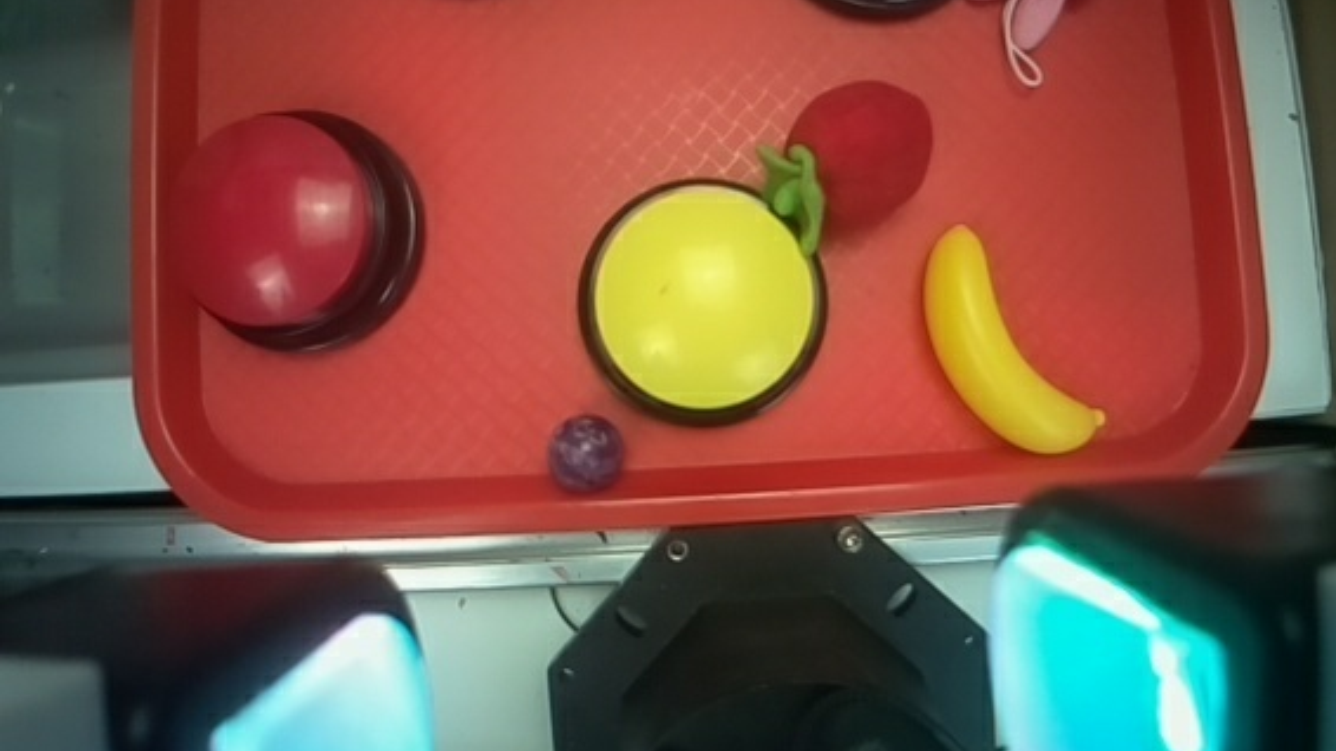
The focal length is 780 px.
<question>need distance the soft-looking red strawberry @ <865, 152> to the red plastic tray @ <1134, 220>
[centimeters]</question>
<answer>12.4 centimeters</answer>
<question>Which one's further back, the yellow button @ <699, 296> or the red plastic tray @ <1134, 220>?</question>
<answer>the red plastic tray</answer>
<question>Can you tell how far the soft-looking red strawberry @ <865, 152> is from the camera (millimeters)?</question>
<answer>245 millimeters</answer>
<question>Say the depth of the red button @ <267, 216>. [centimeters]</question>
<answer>24.1 centimeters</answer>
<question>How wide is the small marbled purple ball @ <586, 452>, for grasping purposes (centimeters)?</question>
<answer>2.6 centimeters</answer>
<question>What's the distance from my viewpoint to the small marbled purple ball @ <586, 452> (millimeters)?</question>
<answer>262 millimeters</answer>
